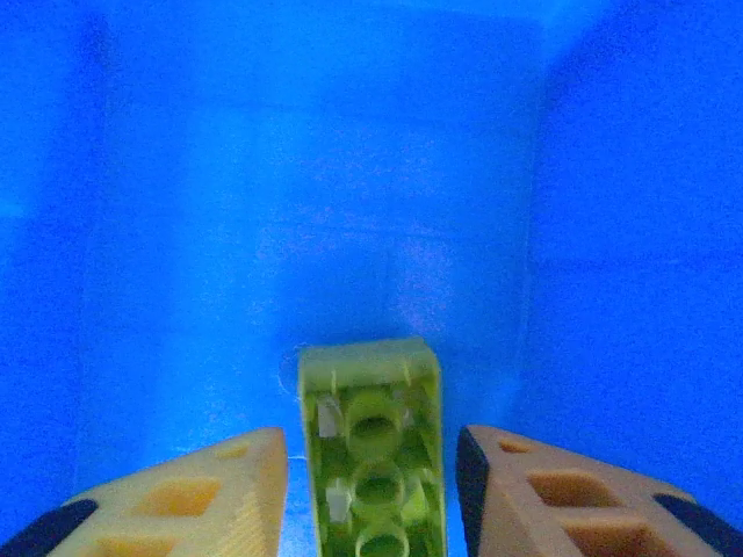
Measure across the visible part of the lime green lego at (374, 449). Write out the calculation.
Real span ~ 3.1 cm
Opposite edges: (308, 452), (440, 447)
Span in the image = sqrt((440 - 308)**2 + (452 - 447)**2) = 132 px
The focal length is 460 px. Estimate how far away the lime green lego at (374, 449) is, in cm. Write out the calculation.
Depth = focal length * real span / span in the image = 460 * 3.1 / 132 = 10.8 cm
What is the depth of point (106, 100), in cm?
12.9
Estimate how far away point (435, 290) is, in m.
0.134
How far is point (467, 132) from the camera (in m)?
0.135
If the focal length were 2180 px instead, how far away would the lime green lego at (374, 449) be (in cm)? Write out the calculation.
Depth = focal length * real span / span in the image = 2180 * 3.1 / 132 = 51.2 cm
